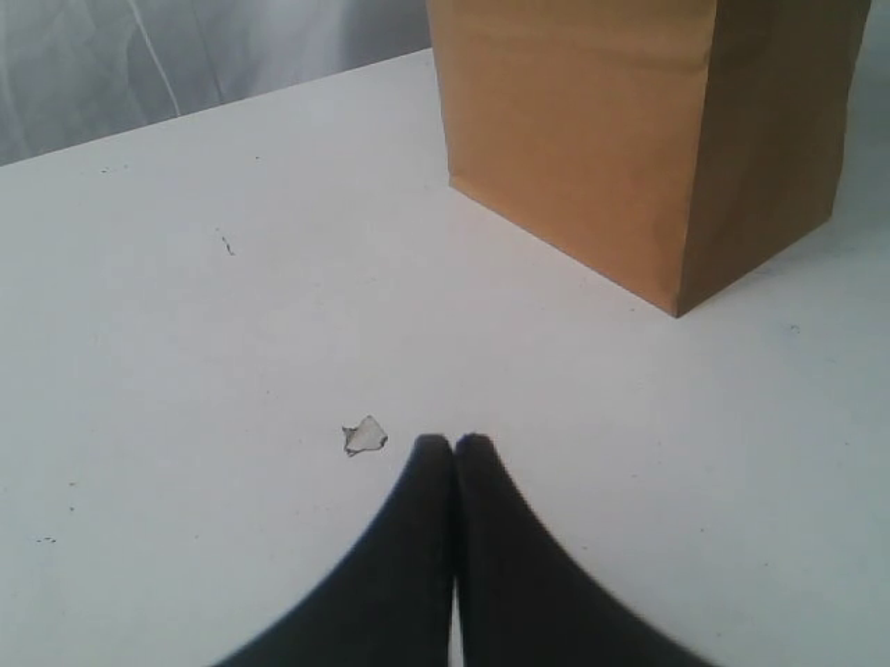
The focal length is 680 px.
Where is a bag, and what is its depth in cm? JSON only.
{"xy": [626, 127], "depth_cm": 32.5}
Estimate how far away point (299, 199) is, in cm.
51.9
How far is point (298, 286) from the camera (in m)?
0.428
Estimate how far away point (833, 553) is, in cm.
25.1
